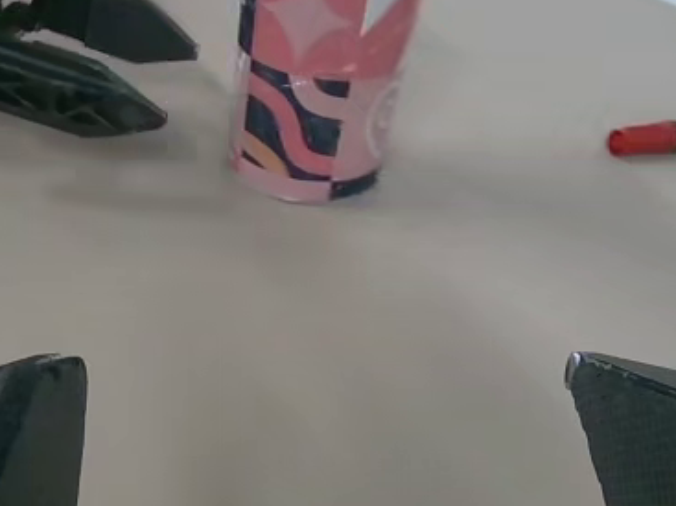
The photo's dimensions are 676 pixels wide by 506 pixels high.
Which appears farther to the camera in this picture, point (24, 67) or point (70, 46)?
point (70, 46)

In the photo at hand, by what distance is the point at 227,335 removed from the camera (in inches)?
8.78

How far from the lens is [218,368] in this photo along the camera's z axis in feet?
0.688

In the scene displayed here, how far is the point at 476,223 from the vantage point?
1.013ft

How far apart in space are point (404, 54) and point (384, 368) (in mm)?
123

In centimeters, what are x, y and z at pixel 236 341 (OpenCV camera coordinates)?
(-3.2, 2.8, 22.1)

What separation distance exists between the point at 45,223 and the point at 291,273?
92 mm

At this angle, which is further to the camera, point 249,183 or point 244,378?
point 249,183

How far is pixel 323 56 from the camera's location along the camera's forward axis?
257 mm

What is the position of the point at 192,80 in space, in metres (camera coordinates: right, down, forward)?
(-0.076, -0.089, 0.375)

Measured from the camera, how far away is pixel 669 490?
8.1cm

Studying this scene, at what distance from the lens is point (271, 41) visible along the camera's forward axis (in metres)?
0.261

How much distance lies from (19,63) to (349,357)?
0.162 meters

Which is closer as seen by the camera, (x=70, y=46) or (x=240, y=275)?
(x=240, y=275)

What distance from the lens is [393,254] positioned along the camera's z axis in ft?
0.914

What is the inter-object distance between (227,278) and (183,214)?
4.2 centimetres

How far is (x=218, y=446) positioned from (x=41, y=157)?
0.550ft

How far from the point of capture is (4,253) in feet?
0.778

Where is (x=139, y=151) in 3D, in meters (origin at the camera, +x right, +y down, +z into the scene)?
(-0.086, -0.044, 0.308)

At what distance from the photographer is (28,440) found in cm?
6.9

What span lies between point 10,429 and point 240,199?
0.752 ft
